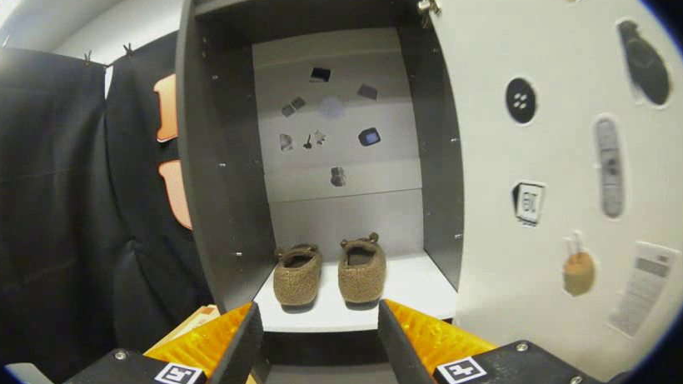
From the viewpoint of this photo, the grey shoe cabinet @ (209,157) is 0.348 metres away.
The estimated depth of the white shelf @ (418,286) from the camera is 0.438 metres.
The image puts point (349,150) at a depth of 0.582 metres.
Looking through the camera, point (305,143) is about 0.582 metres away.
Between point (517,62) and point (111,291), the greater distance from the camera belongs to point (111,291).
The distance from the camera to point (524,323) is 0.167 metres.
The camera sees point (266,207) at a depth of 0.568 metres.
